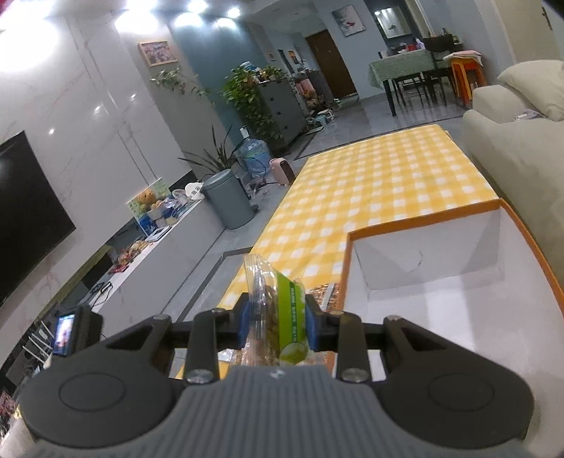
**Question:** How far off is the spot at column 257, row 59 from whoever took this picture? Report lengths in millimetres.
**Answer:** Depth: 3525 millimetres.

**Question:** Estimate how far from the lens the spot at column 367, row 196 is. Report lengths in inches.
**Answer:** Somewhere near 24.3 inches.

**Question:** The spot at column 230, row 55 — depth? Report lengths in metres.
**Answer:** The spot at column 230, row 55 sits about 2.871 metres away.

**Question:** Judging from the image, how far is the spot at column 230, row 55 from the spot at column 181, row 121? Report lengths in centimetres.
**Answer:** Roughly 161.0 centimetres in a straight line.

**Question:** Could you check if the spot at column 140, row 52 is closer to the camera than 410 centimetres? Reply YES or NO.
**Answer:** YES.

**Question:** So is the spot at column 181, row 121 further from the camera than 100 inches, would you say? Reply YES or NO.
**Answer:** NO.

